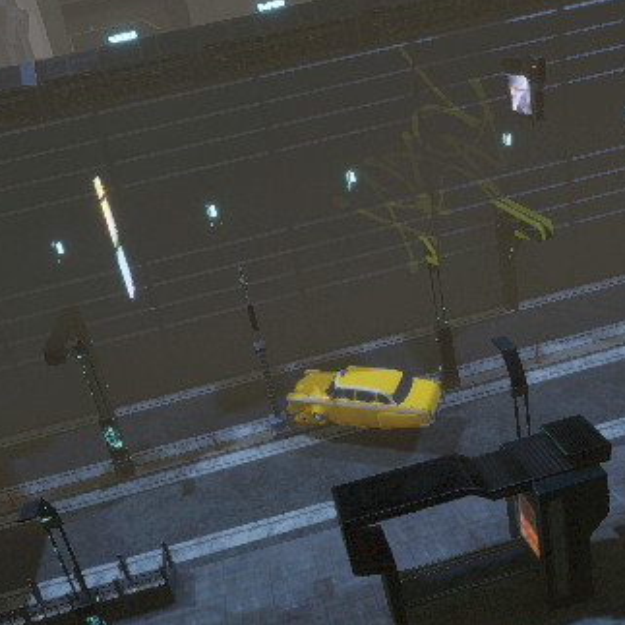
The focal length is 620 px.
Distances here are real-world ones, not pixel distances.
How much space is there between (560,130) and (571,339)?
8513 mm

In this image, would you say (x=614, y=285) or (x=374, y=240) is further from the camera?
(x=614, y=285)

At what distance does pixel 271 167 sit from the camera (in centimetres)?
2340

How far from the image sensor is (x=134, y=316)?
982 inches

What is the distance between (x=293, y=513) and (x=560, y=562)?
25.2 ft

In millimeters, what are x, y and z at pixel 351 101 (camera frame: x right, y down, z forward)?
(1452, -8122, 22889)

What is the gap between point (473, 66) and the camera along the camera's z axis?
23.2 metres

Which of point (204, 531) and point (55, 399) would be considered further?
point (55, 399)

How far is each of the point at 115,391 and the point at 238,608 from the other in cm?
1232

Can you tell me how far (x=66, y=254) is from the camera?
23.6 meters

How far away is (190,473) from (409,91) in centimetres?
1616

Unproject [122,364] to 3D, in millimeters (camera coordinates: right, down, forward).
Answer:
(-7925, 2037, 25962)

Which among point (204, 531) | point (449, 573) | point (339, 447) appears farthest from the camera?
point (339, 447)

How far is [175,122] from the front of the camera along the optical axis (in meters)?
22.1

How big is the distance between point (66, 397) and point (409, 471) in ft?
56.1

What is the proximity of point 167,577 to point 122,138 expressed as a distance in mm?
14519

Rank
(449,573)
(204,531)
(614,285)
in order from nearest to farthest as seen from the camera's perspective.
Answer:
1. (449,573)
2. (204,531)
3. (614,285)

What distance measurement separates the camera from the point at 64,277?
78.7 feet

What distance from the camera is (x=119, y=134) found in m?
22.0

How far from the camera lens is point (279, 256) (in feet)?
81.9

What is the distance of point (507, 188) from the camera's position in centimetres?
2552

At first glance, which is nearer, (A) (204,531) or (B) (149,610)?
(B) (149,610)

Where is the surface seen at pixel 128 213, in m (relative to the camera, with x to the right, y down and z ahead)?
(-7.12, -3.89, 23.39)
